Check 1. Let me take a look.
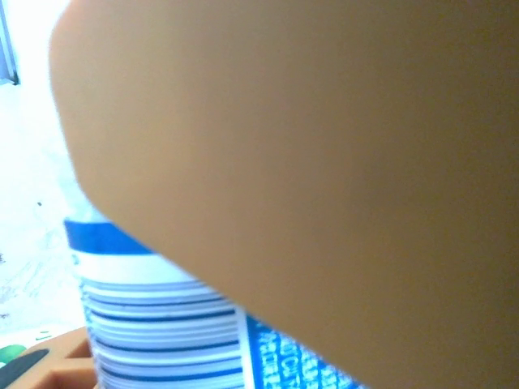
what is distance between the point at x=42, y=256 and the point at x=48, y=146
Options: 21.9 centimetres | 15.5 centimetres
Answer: 21.9 centimetres
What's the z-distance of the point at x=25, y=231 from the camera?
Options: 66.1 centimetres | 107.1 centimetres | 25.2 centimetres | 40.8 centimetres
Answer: 40.8 centimetres
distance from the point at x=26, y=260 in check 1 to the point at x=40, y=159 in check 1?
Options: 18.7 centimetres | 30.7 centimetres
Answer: 18.7 centimetres
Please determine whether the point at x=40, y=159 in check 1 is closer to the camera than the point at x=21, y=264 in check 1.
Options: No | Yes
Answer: No
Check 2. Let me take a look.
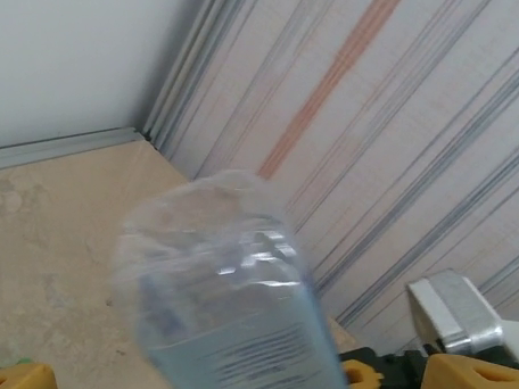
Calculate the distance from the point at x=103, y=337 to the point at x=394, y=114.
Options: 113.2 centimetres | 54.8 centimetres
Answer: 54.8 centimetres
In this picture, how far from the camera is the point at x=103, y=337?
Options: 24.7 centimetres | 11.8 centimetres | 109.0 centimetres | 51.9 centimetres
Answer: 51.9 centimetres
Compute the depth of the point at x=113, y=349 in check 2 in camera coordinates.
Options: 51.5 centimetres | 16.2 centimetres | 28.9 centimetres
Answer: 51.5 centimetres
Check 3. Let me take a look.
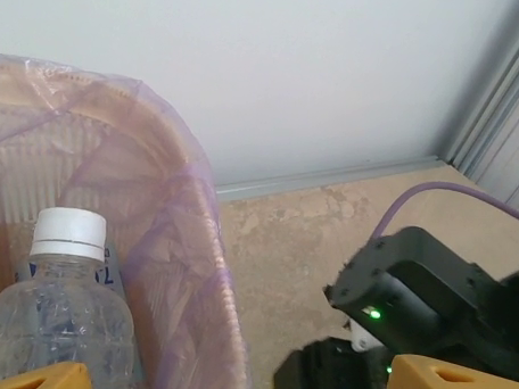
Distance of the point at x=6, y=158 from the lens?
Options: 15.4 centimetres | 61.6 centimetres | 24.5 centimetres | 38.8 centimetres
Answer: 24.5 centimetres
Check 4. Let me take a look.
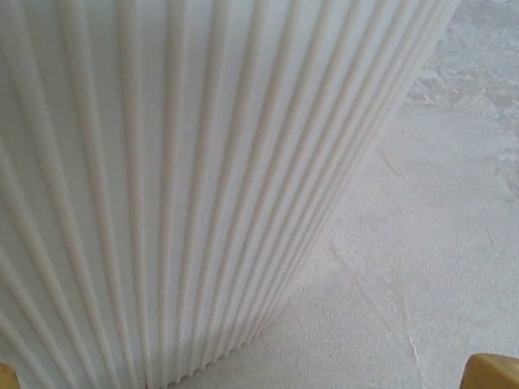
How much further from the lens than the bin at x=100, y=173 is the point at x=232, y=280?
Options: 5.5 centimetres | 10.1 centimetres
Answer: 5.5 centimetres
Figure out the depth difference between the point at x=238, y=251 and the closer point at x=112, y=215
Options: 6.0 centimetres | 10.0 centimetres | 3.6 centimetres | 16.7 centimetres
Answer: 3.6 centimetres
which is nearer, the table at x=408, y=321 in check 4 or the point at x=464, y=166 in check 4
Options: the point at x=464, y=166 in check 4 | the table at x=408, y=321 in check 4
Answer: the table at x=408, y=321 in check 4
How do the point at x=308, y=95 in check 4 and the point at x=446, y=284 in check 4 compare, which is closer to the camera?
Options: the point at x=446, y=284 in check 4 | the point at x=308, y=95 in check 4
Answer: the point at x=308, y=95 in check 4
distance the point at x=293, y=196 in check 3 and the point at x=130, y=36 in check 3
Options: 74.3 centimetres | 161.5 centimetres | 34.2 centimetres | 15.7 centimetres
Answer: 34.2 centimetres
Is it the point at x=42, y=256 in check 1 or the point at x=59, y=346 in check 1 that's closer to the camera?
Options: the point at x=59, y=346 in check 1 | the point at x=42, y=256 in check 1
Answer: the point at x=59, y=346 in check 1
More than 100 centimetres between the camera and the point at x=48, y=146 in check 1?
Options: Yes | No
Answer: No
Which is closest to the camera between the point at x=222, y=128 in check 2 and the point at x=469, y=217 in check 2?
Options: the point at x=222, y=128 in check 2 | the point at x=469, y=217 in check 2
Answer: the point at x=469, y=217 in check 2
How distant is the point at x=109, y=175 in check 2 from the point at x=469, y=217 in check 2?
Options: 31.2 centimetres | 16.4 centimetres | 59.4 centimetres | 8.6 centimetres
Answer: 59.4 centimetres
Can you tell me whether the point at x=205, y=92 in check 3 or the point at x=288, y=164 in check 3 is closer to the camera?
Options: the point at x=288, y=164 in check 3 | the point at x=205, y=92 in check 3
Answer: the point at x=205, y=92 in check 3
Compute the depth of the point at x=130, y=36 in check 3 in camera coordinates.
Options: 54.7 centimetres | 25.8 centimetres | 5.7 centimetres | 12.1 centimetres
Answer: 54.7 centimetres
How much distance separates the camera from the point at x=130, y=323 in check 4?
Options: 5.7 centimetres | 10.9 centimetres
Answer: 10.9 centimetres
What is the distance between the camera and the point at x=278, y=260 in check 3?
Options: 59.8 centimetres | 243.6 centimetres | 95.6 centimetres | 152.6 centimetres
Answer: 59.8 centimetres
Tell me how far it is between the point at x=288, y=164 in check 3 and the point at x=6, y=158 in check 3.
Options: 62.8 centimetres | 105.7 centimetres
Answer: 62.8 centimetres
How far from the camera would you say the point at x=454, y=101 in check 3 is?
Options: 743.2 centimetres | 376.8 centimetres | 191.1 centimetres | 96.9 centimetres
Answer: 96.9 centimetres
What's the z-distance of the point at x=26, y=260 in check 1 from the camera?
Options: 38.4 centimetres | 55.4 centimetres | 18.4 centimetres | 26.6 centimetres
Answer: 38.4 centimetres
